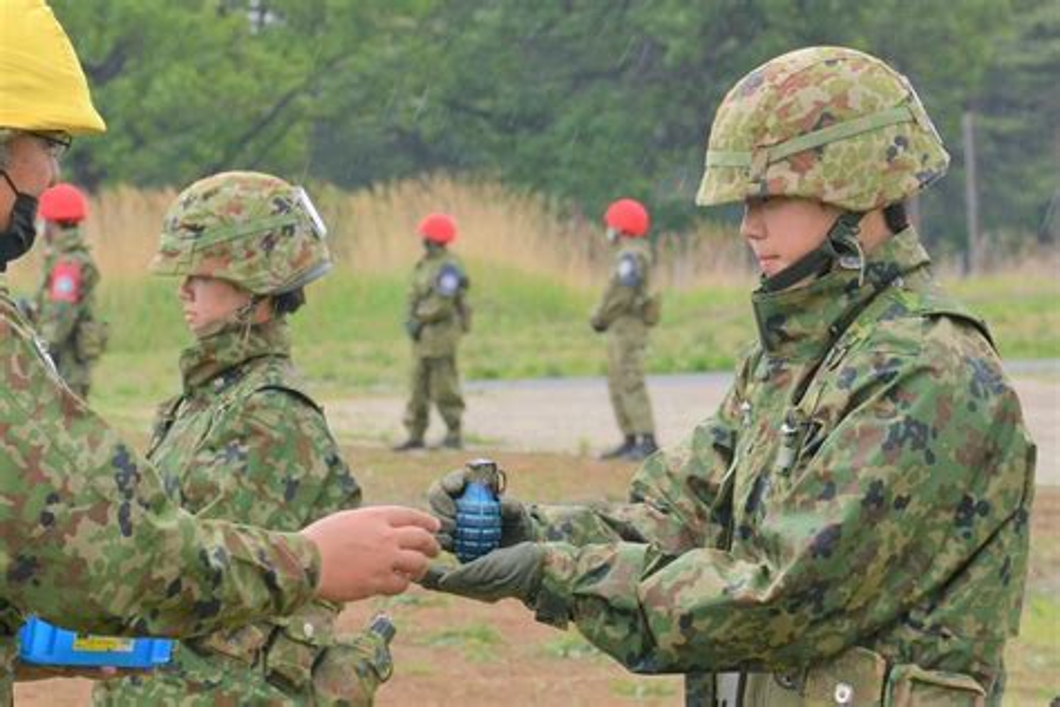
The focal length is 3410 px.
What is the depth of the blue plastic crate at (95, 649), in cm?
676.1
